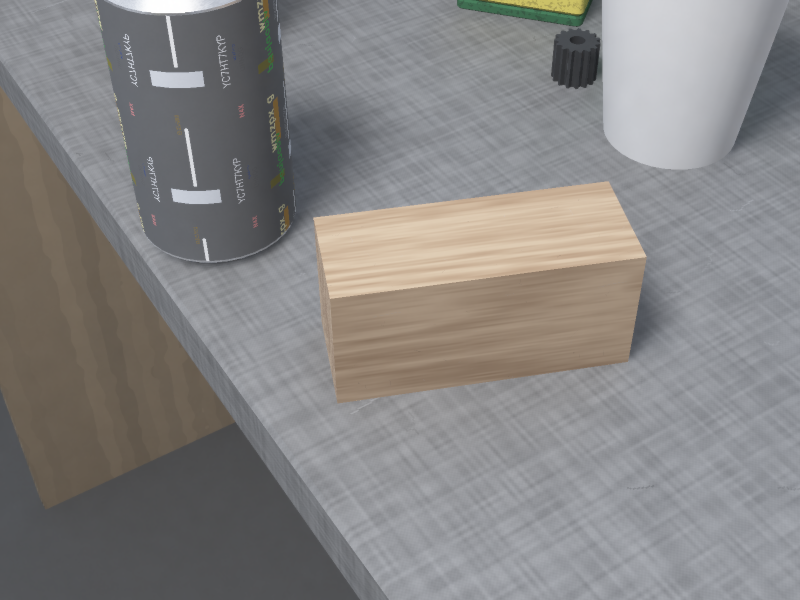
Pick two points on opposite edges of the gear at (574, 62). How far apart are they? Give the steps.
Actual span ≈ 2.8 cm
Edges: (572, 86), (578, 28)
Apparent span = √((578 − 572)² + (86 − 28)²) = 58 px
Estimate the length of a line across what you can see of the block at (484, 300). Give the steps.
Actual span ≈ 6.7 cm
Edges: (472, 198), (495, 380)
Apparent span = √((495 − 472)² + (380 − 198)²) = 183 px
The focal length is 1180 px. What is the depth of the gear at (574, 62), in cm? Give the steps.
Depth = focal length × actual span / apparent span = 1180 × 2.8 / 58 = 57.0 cm
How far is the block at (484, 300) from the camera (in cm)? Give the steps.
Depth = focal length × actual span / apparent span = 1180 × 6.7 / 183 = 43.2 cm
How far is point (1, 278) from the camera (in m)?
1.268
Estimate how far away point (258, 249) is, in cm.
48.5
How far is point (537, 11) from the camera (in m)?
0.621
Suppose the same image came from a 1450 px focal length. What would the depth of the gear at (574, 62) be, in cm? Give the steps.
Depth = focal length × actual span / apparent span = 1450 × 2.8 / 58 = 70.0 cm
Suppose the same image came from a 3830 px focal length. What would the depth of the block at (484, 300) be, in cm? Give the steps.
Depth = focal length × actual span / apparent span = 3830 × 6.7 / 183 = 140.2 cm
